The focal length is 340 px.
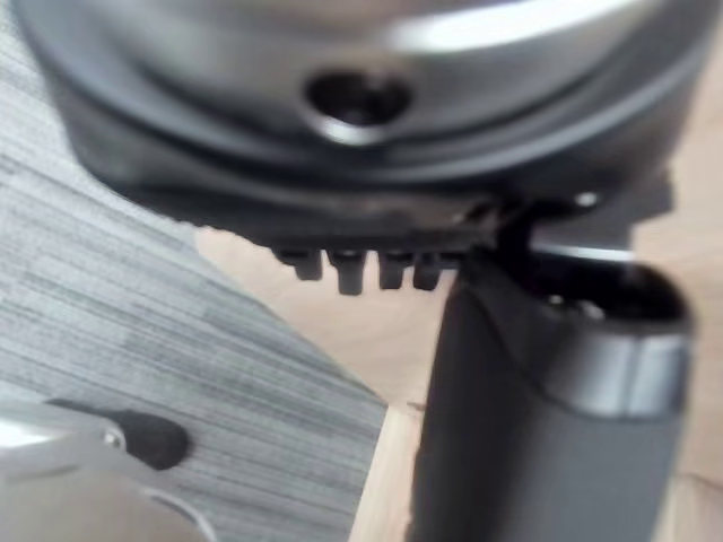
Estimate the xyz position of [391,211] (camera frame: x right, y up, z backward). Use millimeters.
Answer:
(2, 14, -59)

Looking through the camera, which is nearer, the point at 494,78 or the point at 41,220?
the point at 494,78

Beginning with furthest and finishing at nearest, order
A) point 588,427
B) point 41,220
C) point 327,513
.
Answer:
point 327,513 > point 41,220 > point 588,427

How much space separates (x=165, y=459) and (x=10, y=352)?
25.3 cm

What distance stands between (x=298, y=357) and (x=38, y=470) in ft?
1.279

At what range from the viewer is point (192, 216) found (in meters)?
0.063

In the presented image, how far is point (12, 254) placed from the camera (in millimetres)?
468

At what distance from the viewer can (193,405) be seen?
0.531m

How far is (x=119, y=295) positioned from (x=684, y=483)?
692 millimetres

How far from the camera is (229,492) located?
0.531 meters

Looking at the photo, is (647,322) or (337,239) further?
(337,239)

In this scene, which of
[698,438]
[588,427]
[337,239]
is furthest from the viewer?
[698,438]

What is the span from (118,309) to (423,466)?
1.961 feet

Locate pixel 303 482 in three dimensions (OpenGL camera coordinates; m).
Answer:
(-0.128, -0.324, -0.580)

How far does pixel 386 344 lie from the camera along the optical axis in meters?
0.351

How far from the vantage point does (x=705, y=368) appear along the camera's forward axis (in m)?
0.144

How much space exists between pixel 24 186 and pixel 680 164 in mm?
735

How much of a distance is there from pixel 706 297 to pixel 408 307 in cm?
15.9

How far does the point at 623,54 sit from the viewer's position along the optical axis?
44mm

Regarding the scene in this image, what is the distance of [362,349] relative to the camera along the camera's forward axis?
0.421 meters

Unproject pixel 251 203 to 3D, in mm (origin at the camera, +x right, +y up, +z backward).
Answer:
(-22, 15, -58)

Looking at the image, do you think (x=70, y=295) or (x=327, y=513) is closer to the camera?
(x=70, y=295)

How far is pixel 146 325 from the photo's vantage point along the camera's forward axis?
523mm
